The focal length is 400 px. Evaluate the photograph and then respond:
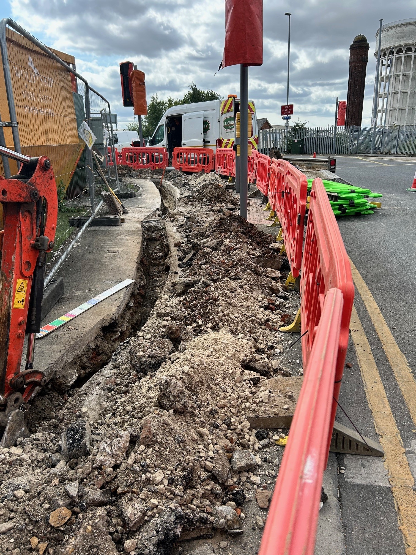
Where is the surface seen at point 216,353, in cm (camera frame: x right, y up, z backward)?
(7, -63, -326)

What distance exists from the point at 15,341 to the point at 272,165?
6608 mm

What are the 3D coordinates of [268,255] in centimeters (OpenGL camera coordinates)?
(89, 32, -579)

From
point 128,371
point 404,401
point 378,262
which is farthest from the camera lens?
point 378,262

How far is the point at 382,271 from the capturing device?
18.1 ft

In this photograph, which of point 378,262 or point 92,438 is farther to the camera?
point 378,262

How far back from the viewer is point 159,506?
2059 mm

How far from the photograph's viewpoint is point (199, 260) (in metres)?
5.99

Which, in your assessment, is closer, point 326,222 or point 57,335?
point 326,222

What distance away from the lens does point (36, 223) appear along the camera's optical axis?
291 cm

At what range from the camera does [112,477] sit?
2.23 meters

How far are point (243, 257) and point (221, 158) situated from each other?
36.3 feet

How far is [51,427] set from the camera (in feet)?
9.53

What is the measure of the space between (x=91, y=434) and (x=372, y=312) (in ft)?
10.3

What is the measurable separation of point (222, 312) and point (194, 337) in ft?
1.44

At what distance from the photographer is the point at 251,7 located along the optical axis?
5.76 meters

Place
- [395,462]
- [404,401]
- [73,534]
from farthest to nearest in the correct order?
[404,401] > [395,462] > [73,534]

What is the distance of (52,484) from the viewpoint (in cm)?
223

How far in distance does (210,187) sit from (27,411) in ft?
30.3

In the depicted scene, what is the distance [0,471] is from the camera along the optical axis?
7.61 feet

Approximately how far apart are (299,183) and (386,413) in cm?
267

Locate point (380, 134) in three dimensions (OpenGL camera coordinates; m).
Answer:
(16.21, 13.46, -37.34)

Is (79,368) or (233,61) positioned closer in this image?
(79,368)
